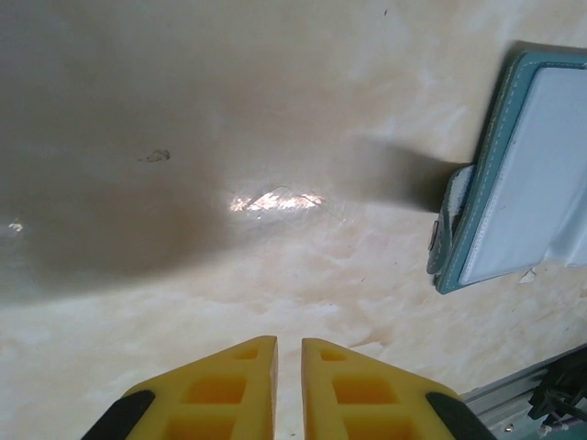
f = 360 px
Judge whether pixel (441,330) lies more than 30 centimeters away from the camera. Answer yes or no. No.
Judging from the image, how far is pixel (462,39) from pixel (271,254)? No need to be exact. Roughly 9 centimeters.
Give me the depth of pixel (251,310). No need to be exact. Roughly 13 centimeters.
